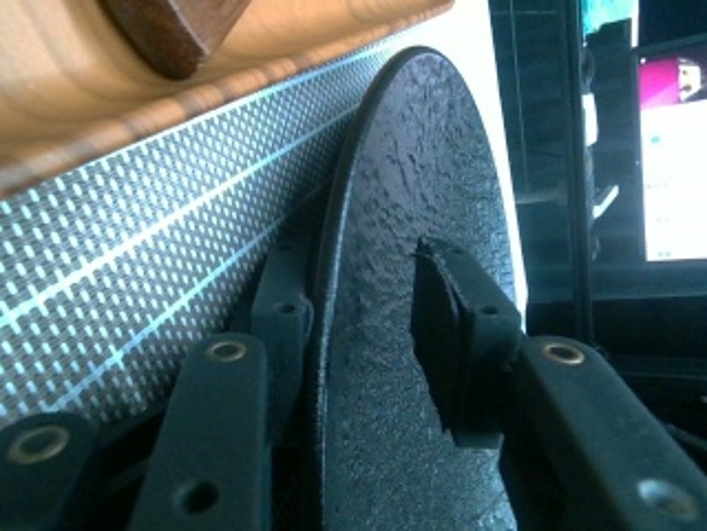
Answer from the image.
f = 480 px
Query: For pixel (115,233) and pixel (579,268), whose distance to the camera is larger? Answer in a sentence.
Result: It would be pixel (579,268).
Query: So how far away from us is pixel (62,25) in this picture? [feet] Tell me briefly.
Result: Estimated at 0.2 feet.
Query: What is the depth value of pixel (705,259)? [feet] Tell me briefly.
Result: About 5.0 feet.
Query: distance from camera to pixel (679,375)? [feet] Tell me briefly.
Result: Maybe 4.1 feet.
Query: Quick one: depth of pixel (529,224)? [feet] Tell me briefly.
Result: About 5.8 feet.
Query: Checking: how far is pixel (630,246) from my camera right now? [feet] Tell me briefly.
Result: 5.3 feet, roughly.
